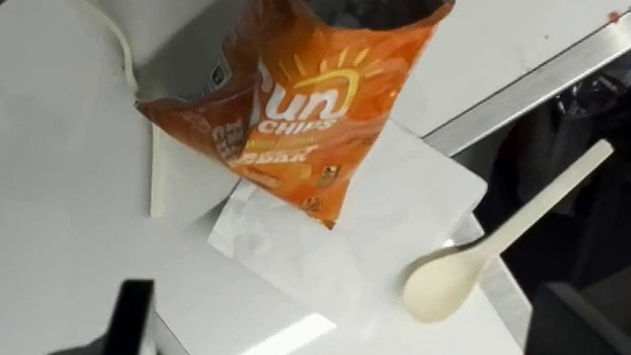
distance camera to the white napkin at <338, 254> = 0.425m
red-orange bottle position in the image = not in this picture
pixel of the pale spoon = <442, 281>
